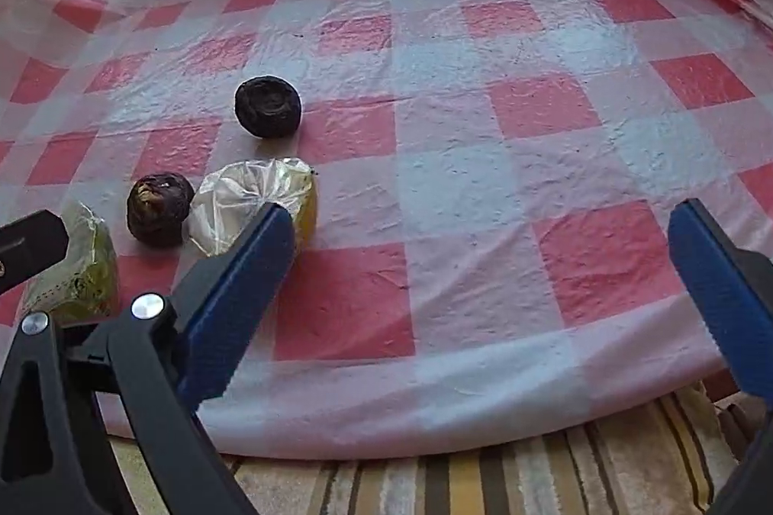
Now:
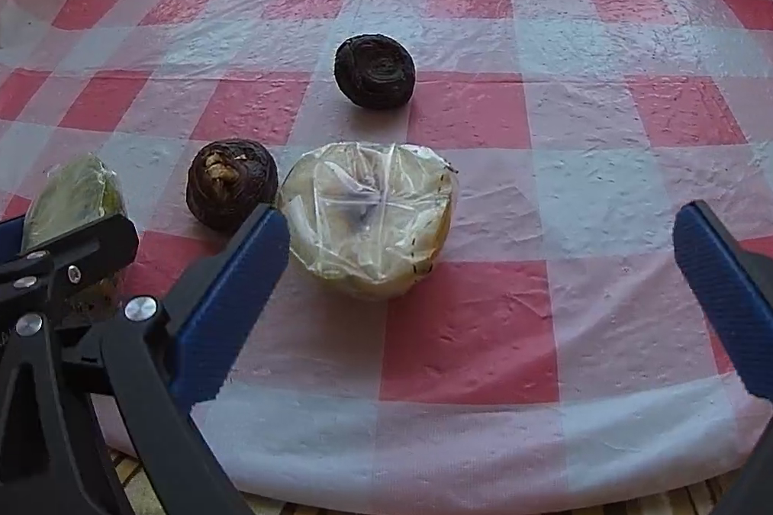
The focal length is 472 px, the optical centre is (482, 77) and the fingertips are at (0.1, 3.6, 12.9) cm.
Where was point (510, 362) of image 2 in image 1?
[373, 324]
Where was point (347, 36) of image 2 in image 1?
[244, 80]
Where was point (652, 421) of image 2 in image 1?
[497, 369]
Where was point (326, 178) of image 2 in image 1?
[222, 189]
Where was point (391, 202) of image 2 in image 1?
[268, 202]
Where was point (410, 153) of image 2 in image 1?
[284, 164]
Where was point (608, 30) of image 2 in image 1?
[476, 45]
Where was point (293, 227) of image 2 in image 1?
[196, 228]
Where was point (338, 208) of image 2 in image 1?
[230, 210]
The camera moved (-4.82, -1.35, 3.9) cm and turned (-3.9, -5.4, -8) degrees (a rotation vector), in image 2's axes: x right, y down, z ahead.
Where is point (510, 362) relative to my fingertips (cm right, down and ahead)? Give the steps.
In image 1: (373, 324)
Lens distortion: too large to triangulate
Estimated depth ≈ 13.4 cm
Right of the camera ≈ 0.9 cm
Down from the camera ≈ 9.3 cm
Offset = (right, down, depth) - fingertips = (0.9, 9.3, 13.4) - (0.1, 3.6, 12.9) = (0.8, 5.7, 0.5) cm
Between the fingers? no
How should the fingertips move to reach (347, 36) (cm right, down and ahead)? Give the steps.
In image 1: (244, 80)
Lens distortion: too large to triangulate
Estimated depth ≈ 27.9 cm
Right of the camera ≈ -8.2 cm
Down from the camera ≈ -2.5 cm
Offset = (right, down, depth) - fingertips = (-8.2, -2.5, 27.9) - (0.1, 3.6, 12.9) = (-8.3, -6.1, 15.0) cm
Between the fingers? no
